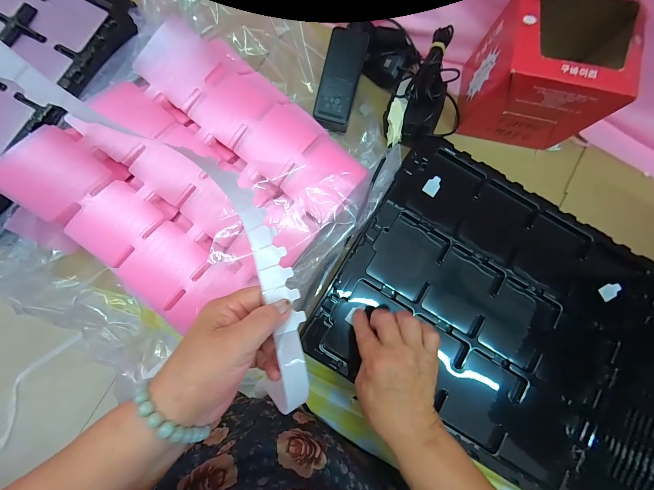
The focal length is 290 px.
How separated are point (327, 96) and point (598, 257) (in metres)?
0.43

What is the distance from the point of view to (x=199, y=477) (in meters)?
0.24

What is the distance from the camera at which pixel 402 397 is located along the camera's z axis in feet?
0.91

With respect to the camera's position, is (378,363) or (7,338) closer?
(378,363)

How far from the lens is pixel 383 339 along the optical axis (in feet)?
1.00

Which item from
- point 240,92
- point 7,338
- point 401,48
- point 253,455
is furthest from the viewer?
point 7,338

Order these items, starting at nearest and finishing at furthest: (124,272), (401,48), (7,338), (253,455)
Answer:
(253,455) < (124,272) < (401,48) < (7,338)

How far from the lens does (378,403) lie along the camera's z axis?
279 millimetres

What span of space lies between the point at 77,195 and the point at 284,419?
35.9 centimetres

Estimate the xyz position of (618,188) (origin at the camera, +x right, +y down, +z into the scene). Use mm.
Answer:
(464, -90, 455)

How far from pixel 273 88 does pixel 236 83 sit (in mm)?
51

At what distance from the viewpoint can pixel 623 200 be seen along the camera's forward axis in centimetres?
46.0

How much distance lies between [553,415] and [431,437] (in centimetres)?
21.4

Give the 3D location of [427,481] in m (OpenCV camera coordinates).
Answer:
(0.089, 0.210, 0.253)

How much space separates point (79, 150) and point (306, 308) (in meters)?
0.34

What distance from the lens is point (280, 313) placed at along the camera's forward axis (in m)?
0.24

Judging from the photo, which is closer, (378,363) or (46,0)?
(378,363)

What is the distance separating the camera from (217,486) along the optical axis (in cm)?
24.4

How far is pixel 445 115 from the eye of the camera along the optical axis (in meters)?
0.45

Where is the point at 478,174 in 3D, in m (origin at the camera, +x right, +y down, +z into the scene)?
(0.207, -0.096, 0.390)

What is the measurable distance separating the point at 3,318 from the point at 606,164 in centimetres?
211.4

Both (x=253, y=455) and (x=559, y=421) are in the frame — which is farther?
(x=559, y=421)

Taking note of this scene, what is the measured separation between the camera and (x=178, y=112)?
1.283 feet
